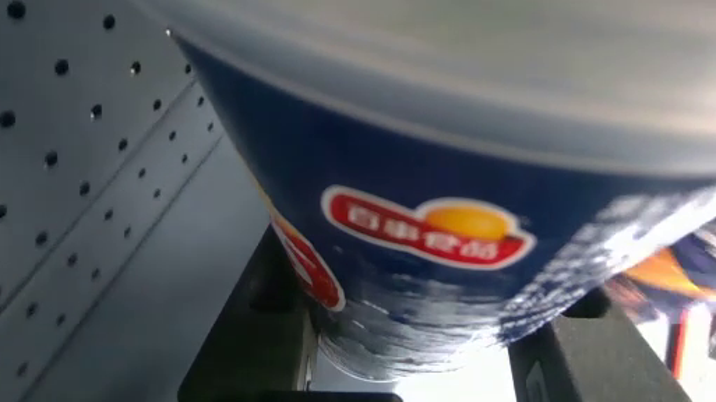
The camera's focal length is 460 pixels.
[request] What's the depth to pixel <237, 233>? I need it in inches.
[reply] around 10.7 in
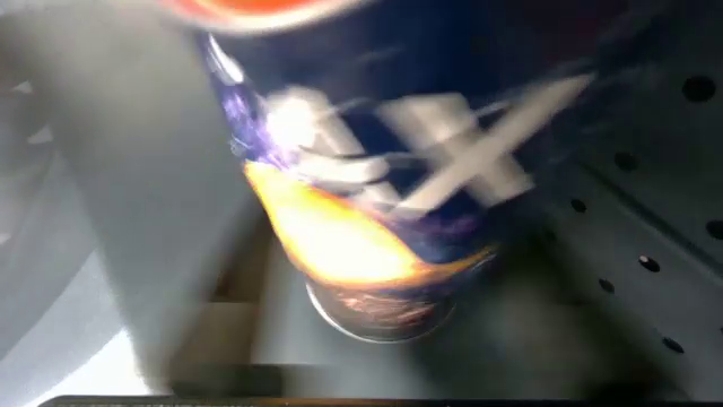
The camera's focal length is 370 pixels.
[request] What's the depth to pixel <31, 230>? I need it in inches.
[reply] around 7.4 in
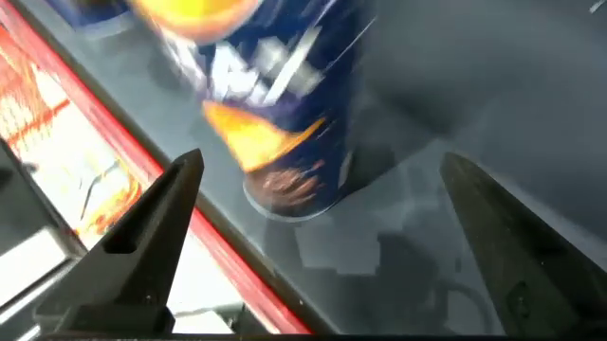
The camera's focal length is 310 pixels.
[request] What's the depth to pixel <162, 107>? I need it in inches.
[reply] around 9.7 in
